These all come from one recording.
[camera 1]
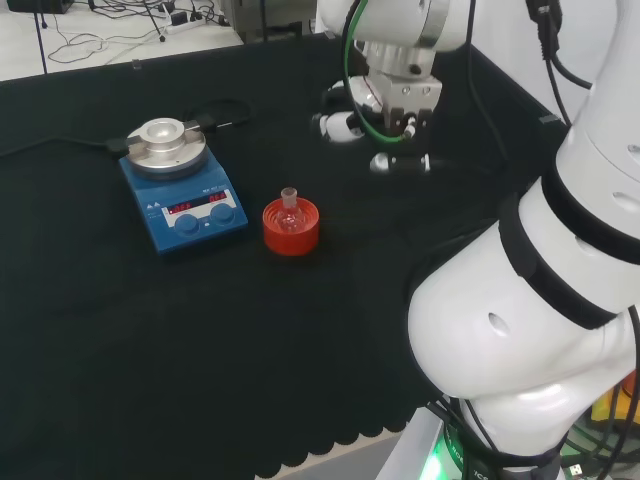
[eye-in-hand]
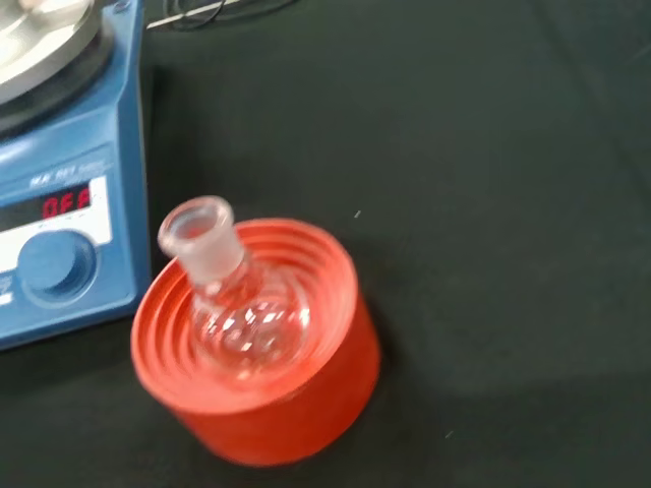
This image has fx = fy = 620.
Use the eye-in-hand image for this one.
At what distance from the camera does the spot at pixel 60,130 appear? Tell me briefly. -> I'd say 34.9 cm.
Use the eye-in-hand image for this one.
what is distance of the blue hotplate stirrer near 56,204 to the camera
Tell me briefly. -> About 32.9 cm.
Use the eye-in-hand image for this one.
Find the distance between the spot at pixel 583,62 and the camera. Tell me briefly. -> It's 37.8 cm away.
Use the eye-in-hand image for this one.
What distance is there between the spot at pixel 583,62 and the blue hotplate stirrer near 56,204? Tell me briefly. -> Just about 31.3 cm.
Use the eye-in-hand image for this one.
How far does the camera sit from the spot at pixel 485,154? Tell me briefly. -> That's 34.5 cm.
